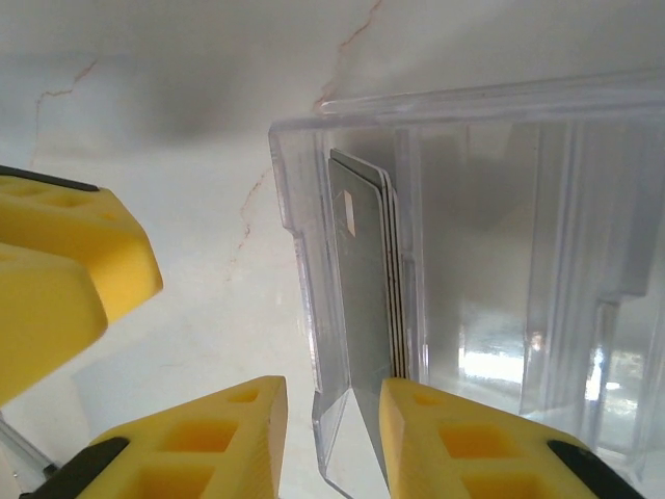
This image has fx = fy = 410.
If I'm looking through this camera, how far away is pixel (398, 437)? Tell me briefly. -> Close to 0.078m.
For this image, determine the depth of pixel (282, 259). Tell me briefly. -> 0.164m.
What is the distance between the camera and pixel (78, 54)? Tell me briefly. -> 0.191m, roughly.
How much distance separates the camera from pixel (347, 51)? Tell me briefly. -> Close to 0.120m.
